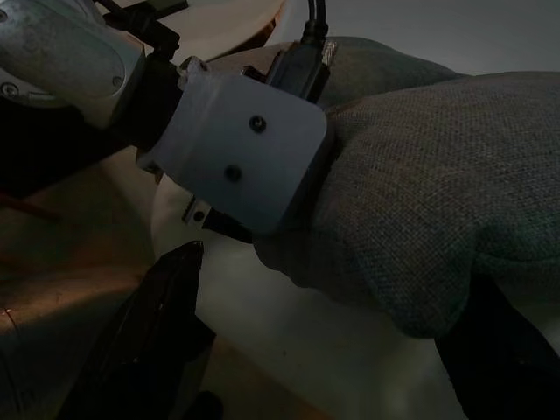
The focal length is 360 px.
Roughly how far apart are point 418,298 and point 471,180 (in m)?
0.028

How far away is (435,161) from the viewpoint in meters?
0.081

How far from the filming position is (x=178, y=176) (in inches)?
4.85

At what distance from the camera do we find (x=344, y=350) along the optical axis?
0.249 meters

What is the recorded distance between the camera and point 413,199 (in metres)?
0.074

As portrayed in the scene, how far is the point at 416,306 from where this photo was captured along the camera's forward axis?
0.070 metres

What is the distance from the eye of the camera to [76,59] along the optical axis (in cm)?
13.0

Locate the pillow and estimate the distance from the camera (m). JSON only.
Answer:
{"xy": [437, 192], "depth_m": 0.074}

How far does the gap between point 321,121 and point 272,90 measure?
19 millimetres

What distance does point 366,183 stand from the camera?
87 mm

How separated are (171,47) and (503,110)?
5.49 inches

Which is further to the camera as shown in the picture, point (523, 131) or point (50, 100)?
point (50, 100)

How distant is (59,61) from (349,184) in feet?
0.377

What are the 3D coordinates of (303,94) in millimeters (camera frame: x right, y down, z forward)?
(8, -41, 130)

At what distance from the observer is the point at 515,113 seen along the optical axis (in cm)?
9.0

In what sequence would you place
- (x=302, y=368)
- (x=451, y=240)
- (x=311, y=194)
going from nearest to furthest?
(x=451, y=240), (x=311, y=194), (x=302, y=368)

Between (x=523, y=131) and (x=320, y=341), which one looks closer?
(x=523, y=131)

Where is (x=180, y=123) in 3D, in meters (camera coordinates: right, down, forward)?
(-0.036, -0.029, 0.127)
